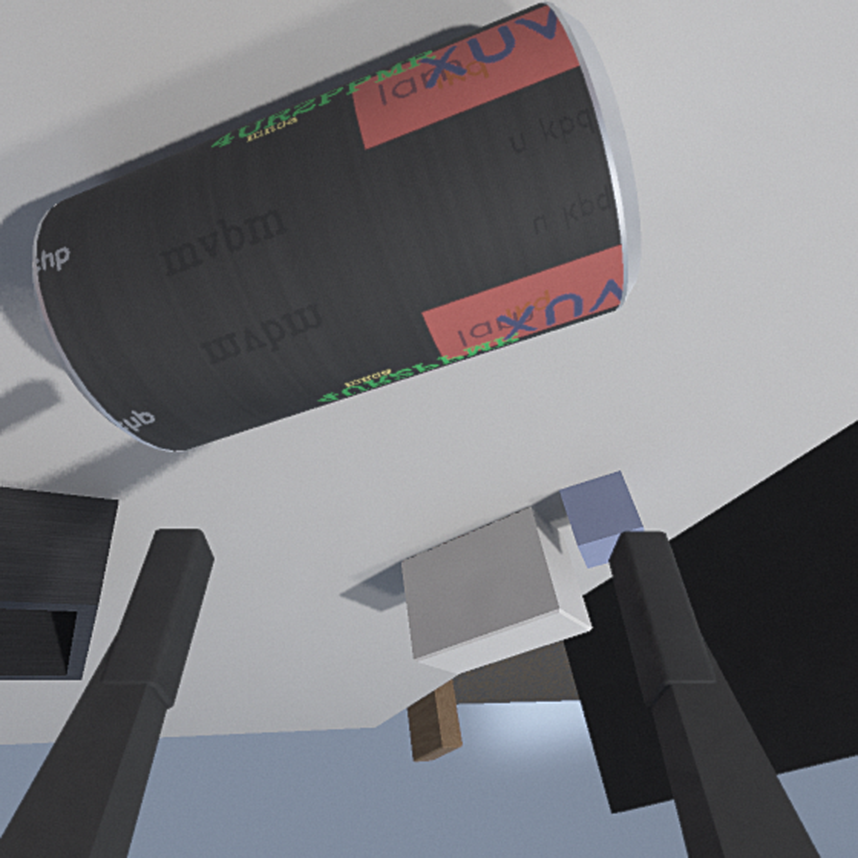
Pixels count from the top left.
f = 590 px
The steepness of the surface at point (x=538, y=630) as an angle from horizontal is 0 degrees.
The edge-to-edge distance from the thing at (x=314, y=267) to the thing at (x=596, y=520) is 17 centimetres.
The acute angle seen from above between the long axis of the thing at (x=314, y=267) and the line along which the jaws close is 19 degrees.
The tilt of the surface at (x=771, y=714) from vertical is 0 degrees.
